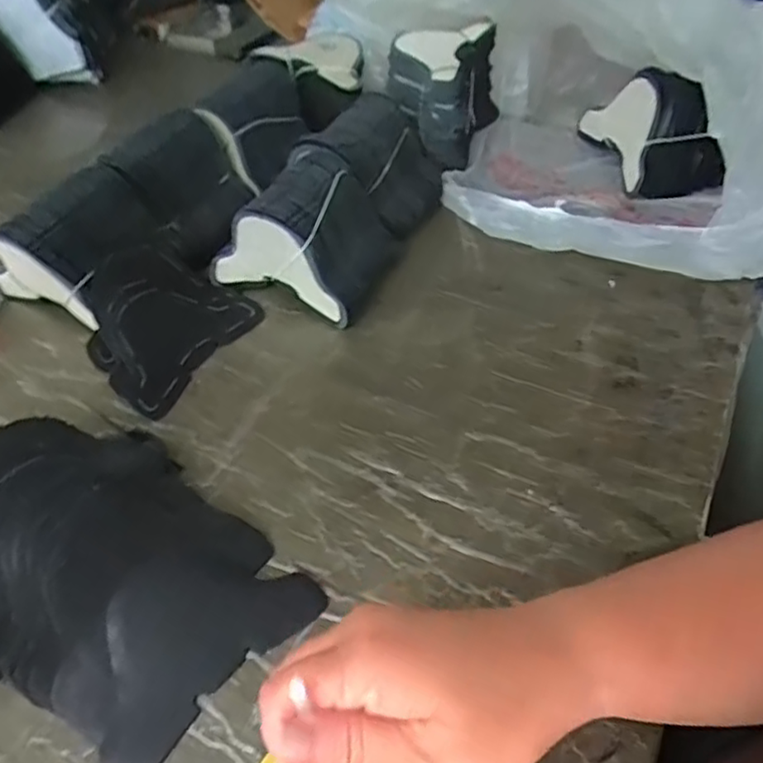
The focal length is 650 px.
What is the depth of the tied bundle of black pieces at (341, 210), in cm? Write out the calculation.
Edge pixels: (374, 92), (227, 284)
Physical size ≈ 21.6 cm
Apparent size = √((374 - 227)² + (284 - 92)²) = 242 px
Depth = focal length · physical size / apparent size = 650 · 21.6 / 242 = 58.0 cm
